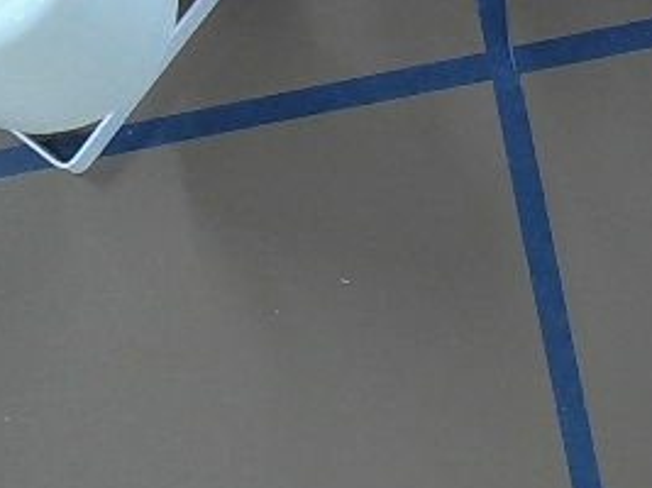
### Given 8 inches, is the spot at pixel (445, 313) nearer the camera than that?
Nope.

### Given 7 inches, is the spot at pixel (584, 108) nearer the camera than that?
Nope.

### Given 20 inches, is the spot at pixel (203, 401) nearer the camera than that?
Yep.

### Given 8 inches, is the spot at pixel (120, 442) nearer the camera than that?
Nope.

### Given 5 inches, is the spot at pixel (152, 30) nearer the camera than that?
Nope.

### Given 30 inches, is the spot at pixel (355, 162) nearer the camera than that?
Yep.

